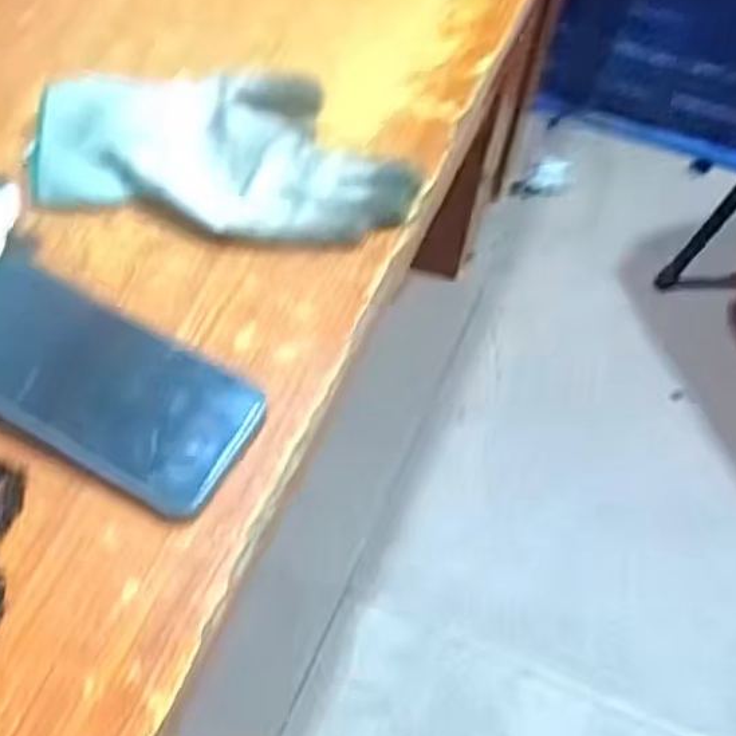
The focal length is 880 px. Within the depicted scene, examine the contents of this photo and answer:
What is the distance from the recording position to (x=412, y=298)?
1.201 meters

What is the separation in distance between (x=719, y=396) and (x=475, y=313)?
0.322 metres

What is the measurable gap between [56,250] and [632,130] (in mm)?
1088

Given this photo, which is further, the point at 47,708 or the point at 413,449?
the point at 413,449

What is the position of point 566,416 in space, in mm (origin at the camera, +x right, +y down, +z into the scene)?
(250, 67, 1185)

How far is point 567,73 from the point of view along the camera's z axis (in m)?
1.378

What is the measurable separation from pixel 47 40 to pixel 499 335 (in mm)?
776

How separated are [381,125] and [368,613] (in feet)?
1.997

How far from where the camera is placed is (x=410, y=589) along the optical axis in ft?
3.325

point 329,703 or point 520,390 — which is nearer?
point 329,703

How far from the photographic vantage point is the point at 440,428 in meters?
1.141

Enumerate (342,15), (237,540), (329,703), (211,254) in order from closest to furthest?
1. (237,540)
2. (211,254)
3. (342,15)
4. (329,703)

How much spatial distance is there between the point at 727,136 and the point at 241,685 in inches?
39.51

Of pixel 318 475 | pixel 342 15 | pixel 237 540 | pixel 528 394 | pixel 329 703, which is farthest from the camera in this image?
pixel 528 394

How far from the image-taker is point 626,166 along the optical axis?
4.612ft

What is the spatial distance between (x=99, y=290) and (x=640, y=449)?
85.8cm

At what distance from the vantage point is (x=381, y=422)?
1.114 meters

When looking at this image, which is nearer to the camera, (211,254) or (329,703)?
(211,254)

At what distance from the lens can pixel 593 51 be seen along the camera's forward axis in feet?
4.420

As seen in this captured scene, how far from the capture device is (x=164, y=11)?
593mm

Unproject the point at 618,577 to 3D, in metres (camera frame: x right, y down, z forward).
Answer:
(0.300, 0.257, 1.100)

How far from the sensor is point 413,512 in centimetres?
107.3

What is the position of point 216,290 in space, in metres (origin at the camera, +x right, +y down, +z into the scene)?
(-0.081, -0.041, 0.471)
